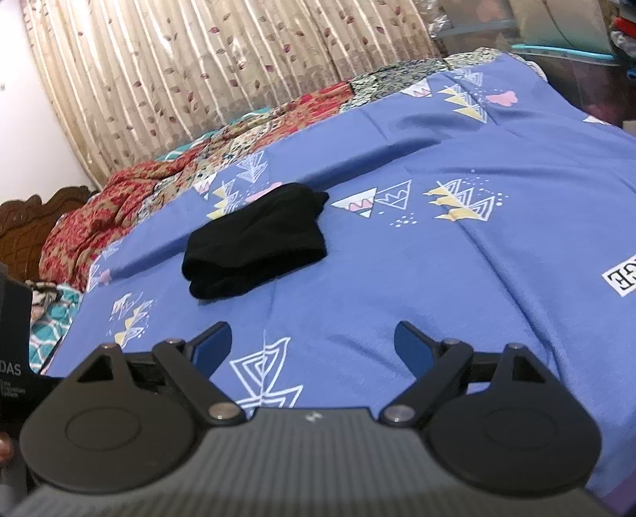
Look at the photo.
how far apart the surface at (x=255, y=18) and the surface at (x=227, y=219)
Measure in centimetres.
109.5

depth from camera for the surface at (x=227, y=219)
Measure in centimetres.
50.8

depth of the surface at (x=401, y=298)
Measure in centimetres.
27.6

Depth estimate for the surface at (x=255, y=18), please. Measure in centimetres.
98.9

